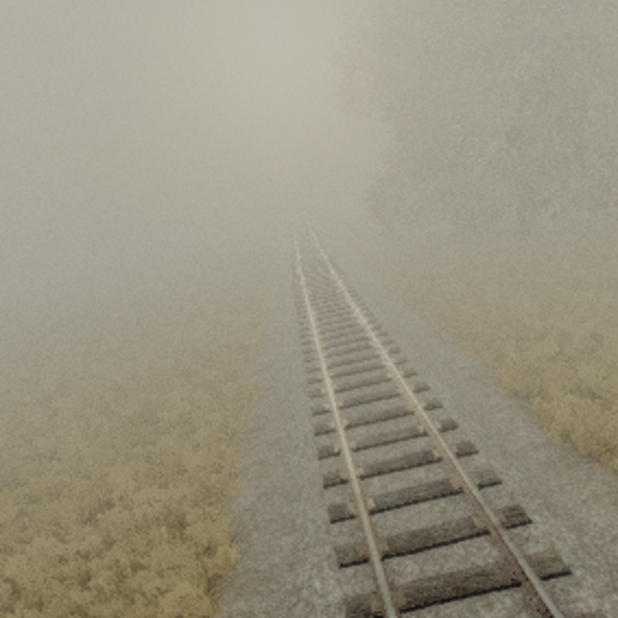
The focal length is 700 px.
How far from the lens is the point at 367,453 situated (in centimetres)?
1174

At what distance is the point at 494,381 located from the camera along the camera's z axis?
14727 millimetres

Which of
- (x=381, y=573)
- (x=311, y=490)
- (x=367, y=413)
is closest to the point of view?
(x=381, y=573)

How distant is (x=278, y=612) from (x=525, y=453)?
4909 mm

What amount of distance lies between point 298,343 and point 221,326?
26.0ft

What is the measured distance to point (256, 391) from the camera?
56.1 feet

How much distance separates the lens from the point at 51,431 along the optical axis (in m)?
19.0

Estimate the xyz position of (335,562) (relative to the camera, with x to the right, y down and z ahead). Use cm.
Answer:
(34, 325, 845)

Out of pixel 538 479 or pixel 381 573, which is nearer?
pixel 381 573

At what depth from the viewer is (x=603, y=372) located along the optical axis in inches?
540

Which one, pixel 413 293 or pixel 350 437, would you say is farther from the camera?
pixel 413 293

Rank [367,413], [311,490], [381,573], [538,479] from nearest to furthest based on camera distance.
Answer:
[381,573] < [538,479] < [311,490] < [367,413]

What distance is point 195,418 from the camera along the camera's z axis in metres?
16.5

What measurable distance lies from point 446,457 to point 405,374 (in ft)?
16.5

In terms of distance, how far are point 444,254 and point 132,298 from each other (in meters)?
21.1

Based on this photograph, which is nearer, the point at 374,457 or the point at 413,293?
the point at 374,457

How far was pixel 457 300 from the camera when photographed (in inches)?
944

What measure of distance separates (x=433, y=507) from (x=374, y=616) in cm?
251

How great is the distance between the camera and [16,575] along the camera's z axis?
10.9 metres

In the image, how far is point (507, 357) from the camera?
1628cm

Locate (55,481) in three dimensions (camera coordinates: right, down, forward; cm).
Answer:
(-541, 381, 1493)

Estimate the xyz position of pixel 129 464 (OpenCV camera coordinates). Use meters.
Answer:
(-3.78, 3.39, 14.74)
